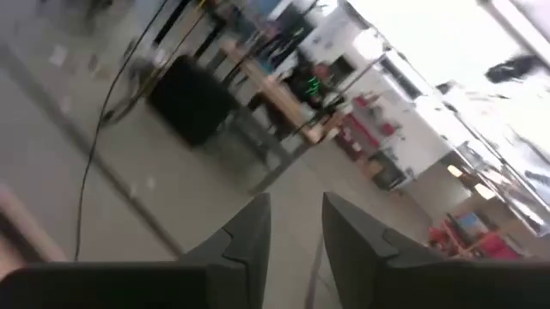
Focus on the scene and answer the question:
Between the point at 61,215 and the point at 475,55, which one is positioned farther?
the point at 475,55

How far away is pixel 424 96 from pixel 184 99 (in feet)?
11.335

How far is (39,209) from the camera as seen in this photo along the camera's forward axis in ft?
4.006

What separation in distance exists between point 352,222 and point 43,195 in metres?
1.617

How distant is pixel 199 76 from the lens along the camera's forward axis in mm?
2313

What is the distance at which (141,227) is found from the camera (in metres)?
1.548

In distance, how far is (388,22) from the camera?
365.1 cm

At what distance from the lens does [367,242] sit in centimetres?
6.8

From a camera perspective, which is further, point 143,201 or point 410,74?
point 410,74

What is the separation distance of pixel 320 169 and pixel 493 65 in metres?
2.750

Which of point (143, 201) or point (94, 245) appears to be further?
point (143, 201)

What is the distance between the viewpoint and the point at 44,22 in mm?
2063

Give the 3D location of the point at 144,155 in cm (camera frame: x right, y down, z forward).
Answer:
(-90.0, -0.2, 194.8)

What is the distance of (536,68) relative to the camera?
3372mm

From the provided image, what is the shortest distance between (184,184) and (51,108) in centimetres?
92.0

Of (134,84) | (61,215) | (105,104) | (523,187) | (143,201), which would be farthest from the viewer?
(523,187)

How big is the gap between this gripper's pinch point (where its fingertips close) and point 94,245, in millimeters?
1503

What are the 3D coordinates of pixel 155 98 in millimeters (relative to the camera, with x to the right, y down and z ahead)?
(-1032, -506, 2430)

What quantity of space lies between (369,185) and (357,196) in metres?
0.362

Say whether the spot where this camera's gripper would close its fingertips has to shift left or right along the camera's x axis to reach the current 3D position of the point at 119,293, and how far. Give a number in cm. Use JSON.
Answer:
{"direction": "left", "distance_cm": 3.0}

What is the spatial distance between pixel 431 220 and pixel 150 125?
14.916ft

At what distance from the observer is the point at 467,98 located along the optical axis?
147.91 inches

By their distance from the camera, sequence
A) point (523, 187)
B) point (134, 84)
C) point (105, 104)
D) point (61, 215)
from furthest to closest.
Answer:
point (523, 187)
point (134, 84)
point (105, 104)
point (61, 215)

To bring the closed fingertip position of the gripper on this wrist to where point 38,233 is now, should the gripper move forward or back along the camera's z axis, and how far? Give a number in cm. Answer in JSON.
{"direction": "forward", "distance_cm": 25.9}

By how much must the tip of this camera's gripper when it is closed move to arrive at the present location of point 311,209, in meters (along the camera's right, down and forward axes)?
(0.475, 0.653, 3.426)

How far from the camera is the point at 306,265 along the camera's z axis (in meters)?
2.578

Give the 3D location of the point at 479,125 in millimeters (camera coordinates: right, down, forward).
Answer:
(2861, -420, 3819)
